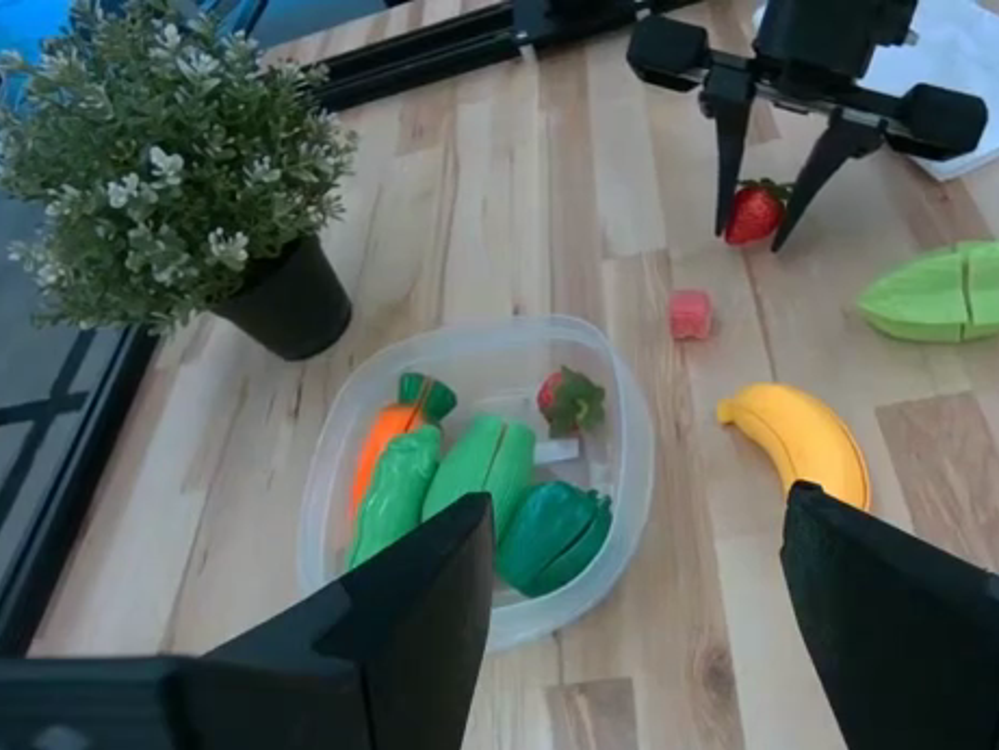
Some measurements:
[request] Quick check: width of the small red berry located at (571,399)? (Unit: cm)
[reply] Looks like 3.2 cm.
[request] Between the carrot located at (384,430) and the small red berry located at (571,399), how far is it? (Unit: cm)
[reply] Approximately 9.9 cm.
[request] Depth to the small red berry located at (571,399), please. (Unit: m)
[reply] The small red berry located at (571,399) sits about 0.359 m away.
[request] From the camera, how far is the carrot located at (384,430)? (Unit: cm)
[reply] Roughly 36.7 cm from the viewpoint.
